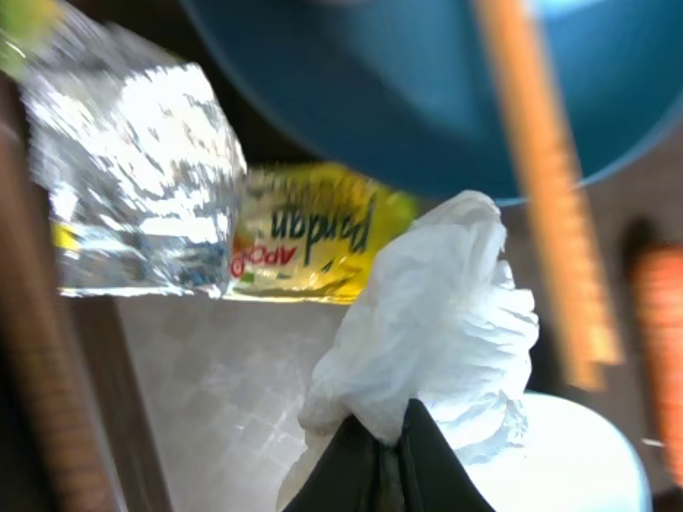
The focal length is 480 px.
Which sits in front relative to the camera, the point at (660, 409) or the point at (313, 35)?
point at (313, 35)
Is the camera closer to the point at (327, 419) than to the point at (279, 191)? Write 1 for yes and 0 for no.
1
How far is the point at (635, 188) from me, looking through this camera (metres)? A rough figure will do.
0.21
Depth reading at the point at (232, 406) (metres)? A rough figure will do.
0.20
